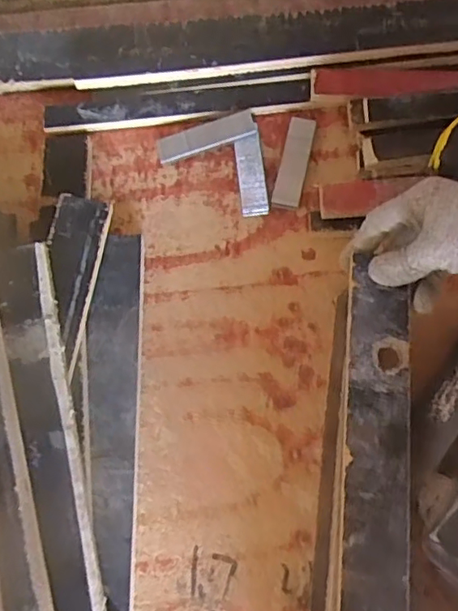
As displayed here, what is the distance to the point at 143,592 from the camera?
18.66 inches

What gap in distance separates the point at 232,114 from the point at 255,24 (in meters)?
0.117

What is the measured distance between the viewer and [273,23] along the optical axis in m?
0.615

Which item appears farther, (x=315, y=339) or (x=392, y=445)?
(x=315, y=339)

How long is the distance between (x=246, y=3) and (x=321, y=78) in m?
0.148

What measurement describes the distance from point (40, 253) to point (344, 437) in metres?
0.295

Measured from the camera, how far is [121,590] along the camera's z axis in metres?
0.462

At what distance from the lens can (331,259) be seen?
543 millimetres

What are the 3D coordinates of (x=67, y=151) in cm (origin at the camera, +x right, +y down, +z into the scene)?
(-16.4, -15.7, 58.4)

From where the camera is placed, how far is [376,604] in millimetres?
403

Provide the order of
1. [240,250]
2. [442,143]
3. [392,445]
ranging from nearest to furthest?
[392,445], [442,143], [240,250]

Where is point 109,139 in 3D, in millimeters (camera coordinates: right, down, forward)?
(-123, -171, 594)

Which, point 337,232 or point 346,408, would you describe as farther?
point 337,232

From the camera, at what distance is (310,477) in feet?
1.617

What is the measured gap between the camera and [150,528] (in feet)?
1.598

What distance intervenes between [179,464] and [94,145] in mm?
328

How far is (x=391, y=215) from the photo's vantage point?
1.474 feet

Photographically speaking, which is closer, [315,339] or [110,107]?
[315,339]

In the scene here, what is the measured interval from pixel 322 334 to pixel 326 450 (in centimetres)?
10.3

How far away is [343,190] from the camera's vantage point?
534 mm

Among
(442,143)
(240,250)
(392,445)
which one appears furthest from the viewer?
(240,250)

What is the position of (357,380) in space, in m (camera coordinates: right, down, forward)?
(0.099, 0.057, 0.442)

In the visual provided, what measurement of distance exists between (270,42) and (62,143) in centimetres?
24.8
